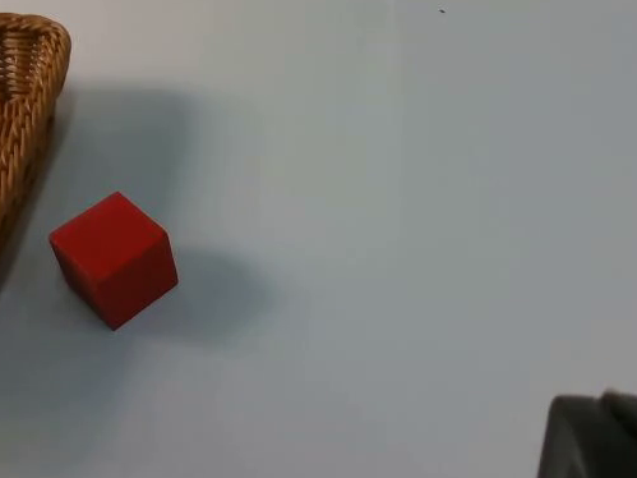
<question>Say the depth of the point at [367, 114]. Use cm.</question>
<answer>58.2</answer>
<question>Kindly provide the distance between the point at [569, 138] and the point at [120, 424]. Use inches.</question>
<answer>14.3</answer>
